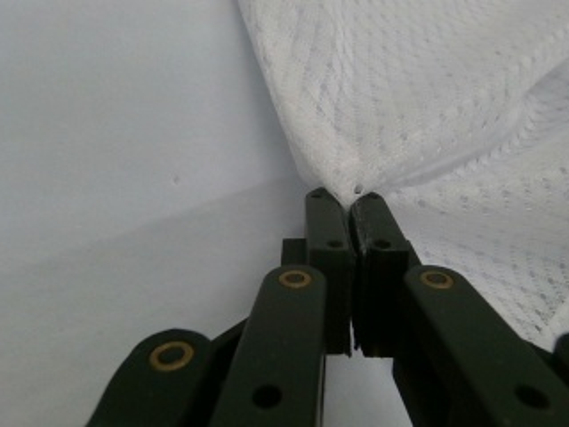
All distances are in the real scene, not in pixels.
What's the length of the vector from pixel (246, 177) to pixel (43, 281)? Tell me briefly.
roughly 5.7 cm
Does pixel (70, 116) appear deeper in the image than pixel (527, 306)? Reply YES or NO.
NO
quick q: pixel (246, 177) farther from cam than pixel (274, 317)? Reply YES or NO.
YES
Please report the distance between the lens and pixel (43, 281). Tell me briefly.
Looks like 9.3 cm.
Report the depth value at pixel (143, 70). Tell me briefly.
11.6 cm or so.
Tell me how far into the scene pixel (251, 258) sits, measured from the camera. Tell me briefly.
Maybe 10.8 cm.
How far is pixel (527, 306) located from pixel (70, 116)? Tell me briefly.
It comes to 16.0 cm.
